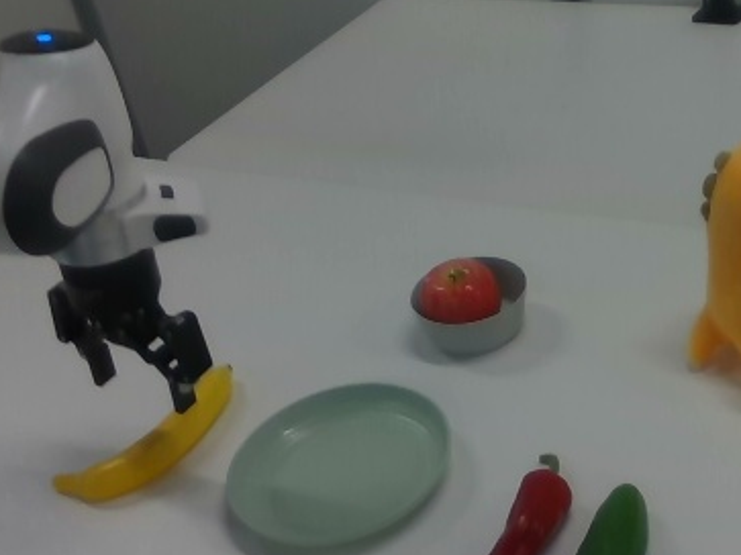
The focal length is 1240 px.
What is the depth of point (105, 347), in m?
1.126
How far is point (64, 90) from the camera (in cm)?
90.1
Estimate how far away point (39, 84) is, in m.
0.891
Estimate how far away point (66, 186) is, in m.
0.878
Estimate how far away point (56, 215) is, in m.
0.872
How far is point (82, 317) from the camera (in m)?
1.117
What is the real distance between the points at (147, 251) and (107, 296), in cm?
4.9
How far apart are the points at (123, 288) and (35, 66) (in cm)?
20.6
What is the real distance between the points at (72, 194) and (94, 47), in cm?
12.1
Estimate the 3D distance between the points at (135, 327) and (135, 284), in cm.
4.9
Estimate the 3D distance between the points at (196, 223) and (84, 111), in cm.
13.7
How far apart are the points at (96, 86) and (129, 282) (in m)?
0.174
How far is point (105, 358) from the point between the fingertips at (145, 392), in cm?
5.0
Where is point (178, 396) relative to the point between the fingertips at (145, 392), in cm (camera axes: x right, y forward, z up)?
4.0, -3.5, 0.0
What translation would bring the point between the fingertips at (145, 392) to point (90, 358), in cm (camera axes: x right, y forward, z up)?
-4.6, -1.1, 3.2
